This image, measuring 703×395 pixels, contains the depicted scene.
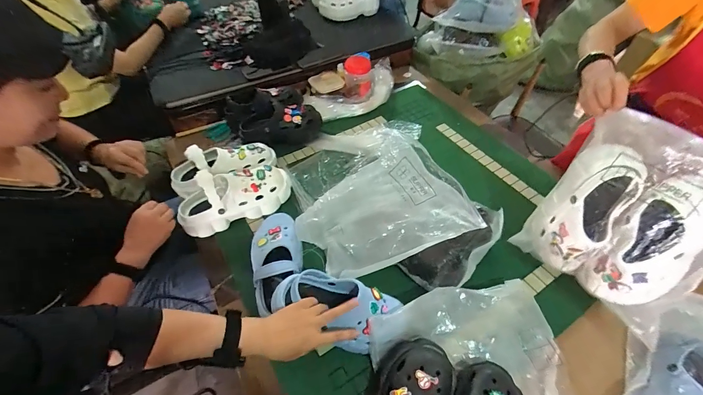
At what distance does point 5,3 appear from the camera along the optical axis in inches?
16.87

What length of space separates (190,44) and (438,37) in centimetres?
87.9

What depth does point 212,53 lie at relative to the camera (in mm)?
1056

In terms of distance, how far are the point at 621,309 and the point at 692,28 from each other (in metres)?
0.525

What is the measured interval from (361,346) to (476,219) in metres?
0.344

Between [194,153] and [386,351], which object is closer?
[386,351]

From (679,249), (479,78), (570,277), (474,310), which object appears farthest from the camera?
(479,78)

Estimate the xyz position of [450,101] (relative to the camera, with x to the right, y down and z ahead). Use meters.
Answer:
(0.375, -0.362, 1.217)

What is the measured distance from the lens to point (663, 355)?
56.7 cm

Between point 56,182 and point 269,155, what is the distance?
43.5 centimetres

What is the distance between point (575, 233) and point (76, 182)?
970 millimetres

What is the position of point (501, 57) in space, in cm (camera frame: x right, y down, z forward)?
(53.0, -49.5, 114.1)

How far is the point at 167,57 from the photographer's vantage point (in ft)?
3.648

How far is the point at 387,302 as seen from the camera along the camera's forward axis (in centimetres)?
60.6

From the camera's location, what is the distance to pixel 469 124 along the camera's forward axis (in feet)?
3.283

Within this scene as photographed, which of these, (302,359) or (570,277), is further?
(570,277)

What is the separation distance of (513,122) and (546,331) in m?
1.049

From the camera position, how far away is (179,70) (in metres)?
1.111

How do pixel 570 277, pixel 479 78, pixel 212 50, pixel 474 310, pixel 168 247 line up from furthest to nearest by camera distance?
1. pixel 479 78
2. pixel 212 50
3. pixel 168 247
4. pixel 570 277
5. pixel 474 310

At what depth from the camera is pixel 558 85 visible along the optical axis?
5.984 ft

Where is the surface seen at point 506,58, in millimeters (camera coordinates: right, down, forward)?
(540, -485, 1125)

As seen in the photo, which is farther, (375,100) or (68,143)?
(375,100)

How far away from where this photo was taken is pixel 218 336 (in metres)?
0.425
